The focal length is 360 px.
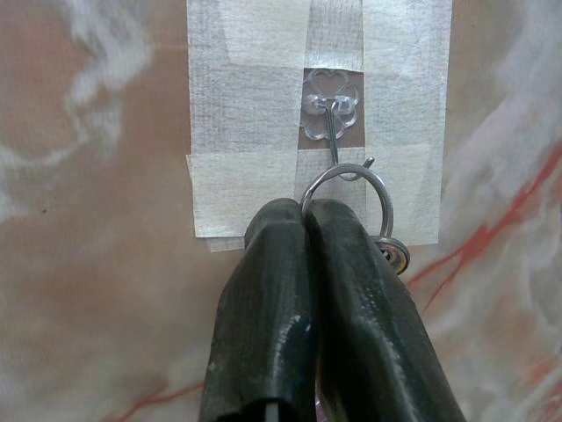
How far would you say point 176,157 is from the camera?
0.098 metres

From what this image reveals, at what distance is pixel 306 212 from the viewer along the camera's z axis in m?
0.108

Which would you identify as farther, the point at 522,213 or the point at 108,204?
the point at 522,213

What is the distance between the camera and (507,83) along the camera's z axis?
0.122m

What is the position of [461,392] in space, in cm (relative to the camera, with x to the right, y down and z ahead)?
(8.6, 8.9, 16.5)

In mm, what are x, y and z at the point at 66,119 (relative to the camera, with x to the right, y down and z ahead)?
(-54, -21, 87)

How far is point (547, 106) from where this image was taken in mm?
131

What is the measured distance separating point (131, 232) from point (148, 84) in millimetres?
41

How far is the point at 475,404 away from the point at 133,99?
0.201m

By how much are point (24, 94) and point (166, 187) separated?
0.128 ft

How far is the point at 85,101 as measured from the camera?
88 millimetres

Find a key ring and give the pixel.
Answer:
(343, 198)

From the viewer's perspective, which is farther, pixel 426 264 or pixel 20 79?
pixel 426 264

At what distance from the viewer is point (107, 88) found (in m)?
0.088

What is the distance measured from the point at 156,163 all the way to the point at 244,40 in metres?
0.041

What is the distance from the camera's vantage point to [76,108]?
87mm

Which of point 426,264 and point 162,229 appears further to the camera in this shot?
point 426,264

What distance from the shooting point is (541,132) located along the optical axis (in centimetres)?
13.4
